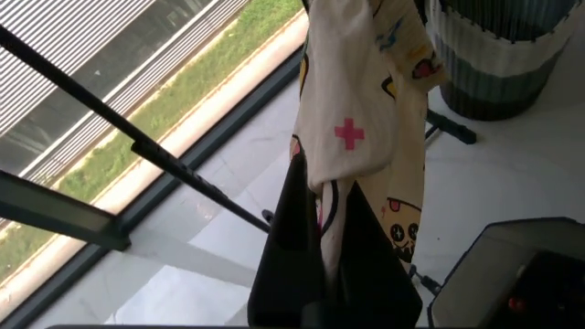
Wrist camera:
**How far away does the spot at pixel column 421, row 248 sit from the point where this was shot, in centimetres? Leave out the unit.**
85.8

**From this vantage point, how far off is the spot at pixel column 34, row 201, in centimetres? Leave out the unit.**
92.5

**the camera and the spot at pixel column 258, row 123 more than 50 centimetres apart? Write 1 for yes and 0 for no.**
1

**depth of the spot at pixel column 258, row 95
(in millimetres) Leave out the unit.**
1270

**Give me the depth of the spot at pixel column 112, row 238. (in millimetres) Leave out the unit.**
1117

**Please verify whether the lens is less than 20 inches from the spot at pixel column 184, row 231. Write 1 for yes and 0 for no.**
0

